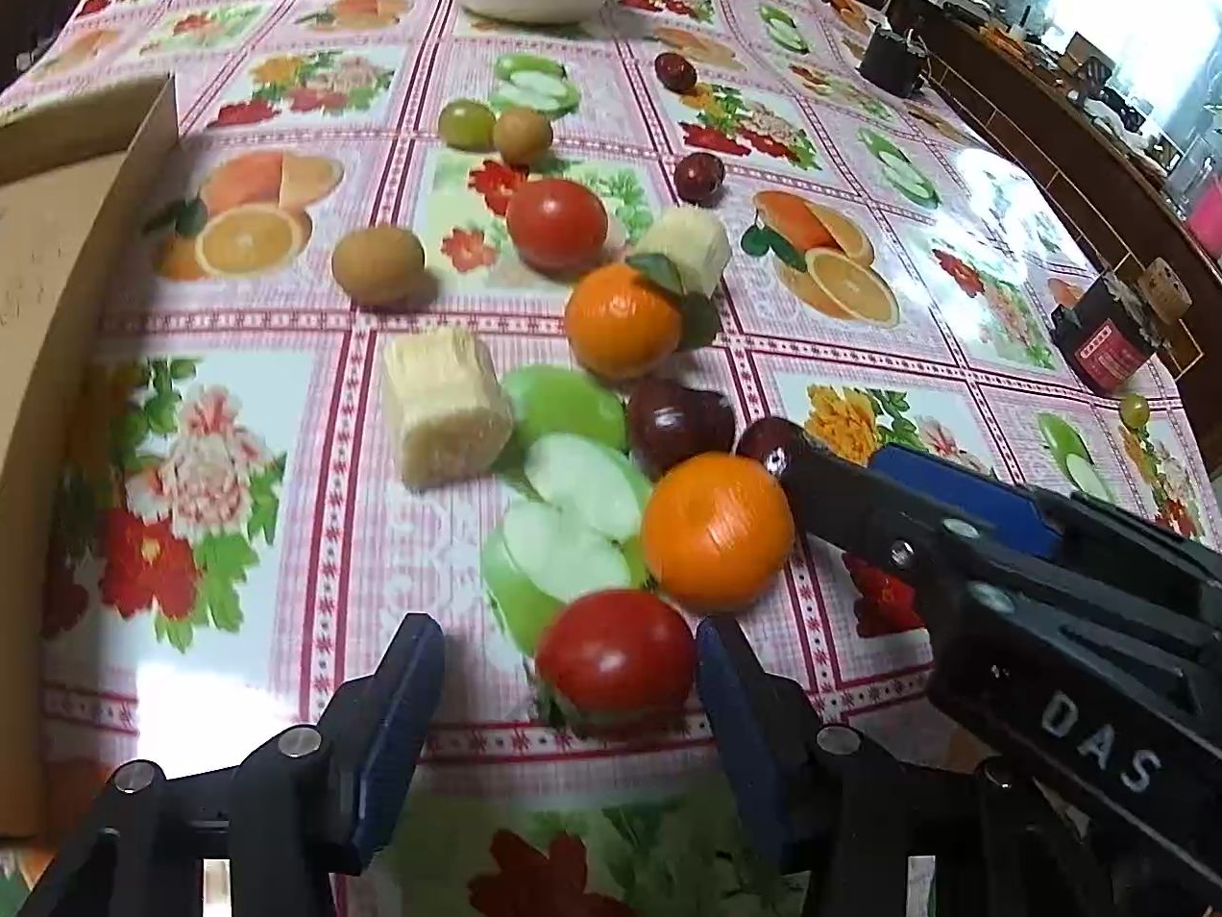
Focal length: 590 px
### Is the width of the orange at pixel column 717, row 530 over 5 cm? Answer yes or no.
no

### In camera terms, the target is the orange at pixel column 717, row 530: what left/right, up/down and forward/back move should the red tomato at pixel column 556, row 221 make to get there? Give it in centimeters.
3.5 cm to the right, then 9.3 cm down, then 5.5 cm back

